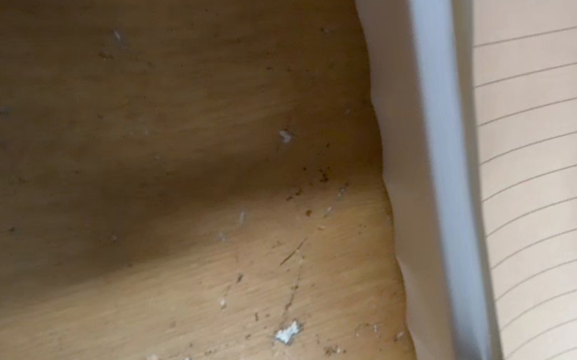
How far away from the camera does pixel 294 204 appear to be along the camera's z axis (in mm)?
143

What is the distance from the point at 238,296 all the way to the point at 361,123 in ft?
0.196

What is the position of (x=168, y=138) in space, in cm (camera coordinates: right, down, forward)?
(-2.9, -1.0, 13.4)

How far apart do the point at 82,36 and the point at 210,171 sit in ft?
0.135

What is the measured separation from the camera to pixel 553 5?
13.8 cm

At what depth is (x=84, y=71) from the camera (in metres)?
0.129

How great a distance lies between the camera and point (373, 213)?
149 millimetres

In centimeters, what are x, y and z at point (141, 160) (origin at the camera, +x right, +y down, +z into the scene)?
(-3.5, -0.4, 13.3)

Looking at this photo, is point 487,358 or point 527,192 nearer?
point 487,358

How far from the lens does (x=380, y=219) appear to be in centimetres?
14.9

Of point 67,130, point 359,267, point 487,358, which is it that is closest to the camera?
point 487,358

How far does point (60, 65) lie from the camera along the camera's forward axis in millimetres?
128

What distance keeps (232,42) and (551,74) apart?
4.00 inches

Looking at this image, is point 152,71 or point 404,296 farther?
point 404,296

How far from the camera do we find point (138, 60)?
130 millimetres

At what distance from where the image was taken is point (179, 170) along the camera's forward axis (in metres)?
0.136

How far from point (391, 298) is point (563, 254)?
6.6 centimetres

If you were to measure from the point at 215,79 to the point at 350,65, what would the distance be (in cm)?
3.8

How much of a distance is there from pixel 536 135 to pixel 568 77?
2.2 centimetres

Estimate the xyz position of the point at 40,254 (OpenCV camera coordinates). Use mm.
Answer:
(-57, 17, 132)

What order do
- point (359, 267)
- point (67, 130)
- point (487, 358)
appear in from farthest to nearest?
1. point (359, 267)
2. point (67, 130)
3. point (487, 358)

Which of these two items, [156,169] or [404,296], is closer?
[156,169]

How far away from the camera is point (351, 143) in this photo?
0.144 metres
